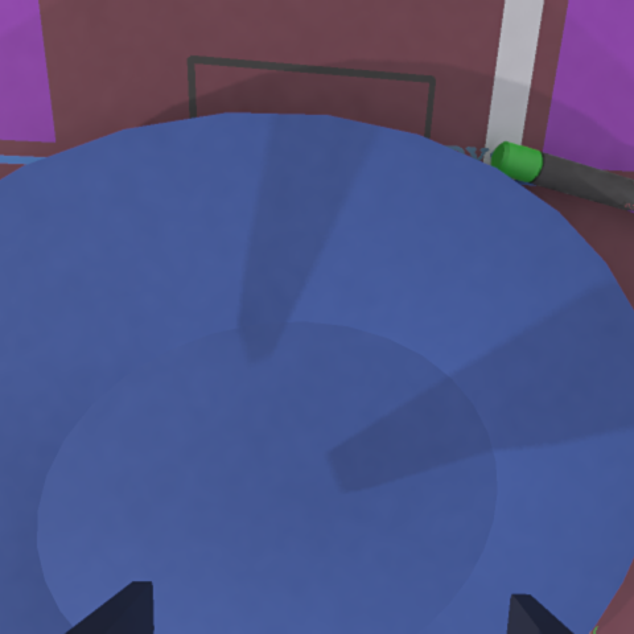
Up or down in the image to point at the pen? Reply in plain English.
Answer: Up, toward the pen.
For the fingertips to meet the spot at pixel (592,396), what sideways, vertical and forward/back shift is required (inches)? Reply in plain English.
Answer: Estimate: 3.1 inches to the right, 1.8 inches up and 1.4 inches forward.
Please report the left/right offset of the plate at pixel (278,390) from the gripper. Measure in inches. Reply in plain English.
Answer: For the plate: 0.6 inches to the left.
